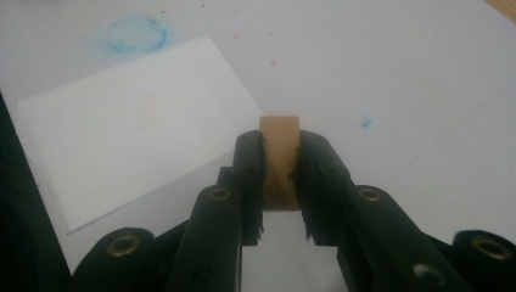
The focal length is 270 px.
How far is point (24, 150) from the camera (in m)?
0.17
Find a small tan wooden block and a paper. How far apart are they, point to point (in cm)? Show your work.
Small tan wooden block: pixel (278, 127), depth ≈ 10.7 cm
Paper: pixel (121, 130), depth ≈ 18.7 cm
Difference in the image plane ≈ 10.5 cm
Depth difference = 18.7 - 10.7 = 8.0 cm
Straight-line distance = sqrt(difference in the image plane^2 + depth difference^2) = sqrt(10.5^2 + 8.0^2) = 13.2 cm
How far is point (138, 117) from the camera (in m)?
0.19
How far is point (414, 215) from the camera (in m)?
0.19
